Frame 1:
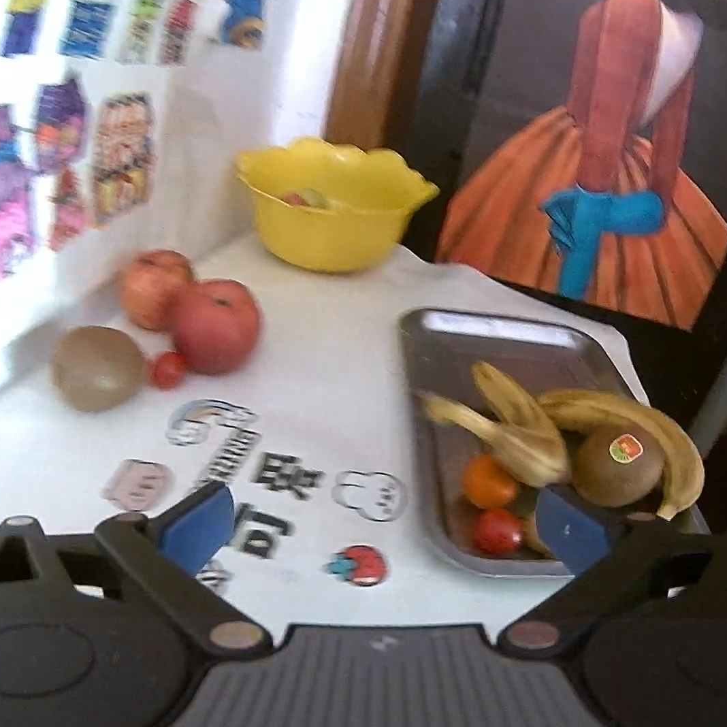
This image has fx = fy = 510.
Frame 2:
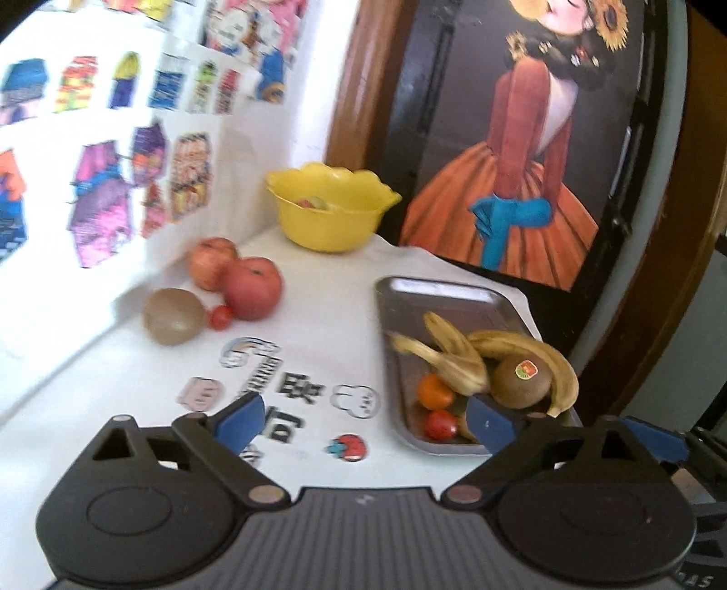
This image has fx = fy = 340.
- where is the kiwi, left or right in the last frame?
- Right
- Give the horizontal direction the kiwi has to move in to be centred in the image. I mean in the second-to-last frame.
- Left
